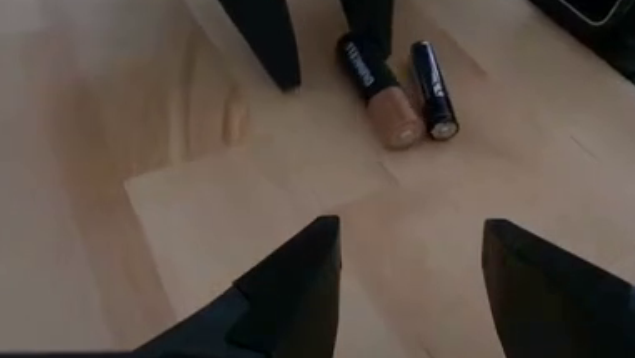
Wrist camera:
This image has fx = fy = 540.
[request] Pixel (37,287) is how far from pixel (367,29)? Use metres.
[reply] 0.131 meters
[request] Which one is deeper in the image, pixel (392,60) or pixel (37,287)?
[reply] Pixel (392,60)
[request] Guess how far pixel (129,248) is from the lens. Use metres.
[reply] 0.147 meters
